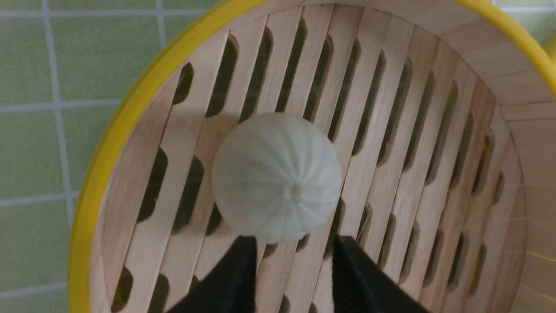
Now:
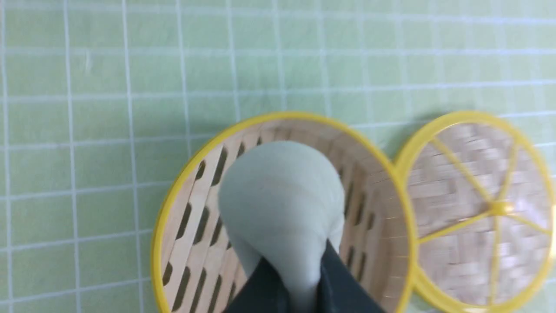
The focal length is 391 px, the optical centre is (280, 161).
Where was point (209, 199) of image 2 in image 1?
[201, 144]
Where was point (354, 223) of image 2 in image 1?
[470, 193]
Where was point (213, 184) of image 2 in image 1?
[209, 114]
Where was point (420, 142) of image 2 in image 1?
out of view
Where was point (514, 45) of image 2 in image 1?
out of view
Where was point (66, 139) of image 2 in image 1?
out of view
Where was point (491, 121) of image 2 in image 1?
out of view
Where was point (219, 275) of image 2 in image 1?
hidden
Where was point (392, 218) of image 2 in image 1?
[539, 187]
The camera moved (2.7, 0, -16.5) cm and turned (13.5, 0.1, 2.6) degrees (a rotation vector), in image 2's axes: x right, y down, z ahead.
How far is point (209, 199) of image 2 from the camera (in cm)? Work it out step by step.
In image 1: (201, 144)
Lens distortion: small
Without the rotation = (201, 144) rotated by (-13.5, -0.1, -2.6) degrees = (200, 241)
Disparity in y = 241 - 199 = 42 px
Pixels from centre = 241 - 161 = 80 px
Depth = (focal length * move down - pixels from centre * move ahead) / disparity = (391 * 0 - 80 * (-16.5)) / 42 = (0 - (-1320)) / 42 = 1320 / 42 = 31.4 cm
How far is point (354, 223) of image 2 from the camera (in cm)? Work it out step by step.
In image 1: (470, 193)
Lens distortion: small
Without the rotation = (470, 193) rotated by (-13.5, -0.1, -2.6) degrees = (481, 280)
Disparity in x = 481 - 354 = 127 px
Pixels from centre = 481 - 280 = 201 px
Depth = (focal length * move right - pixels from centre * move ahead) / disparity = (391 * 2.7 - 201 * (-16.5)) / 127 = (1055.7 - (-3316.5)) / 127 = 4372.2 / 127 = 34.4 cm
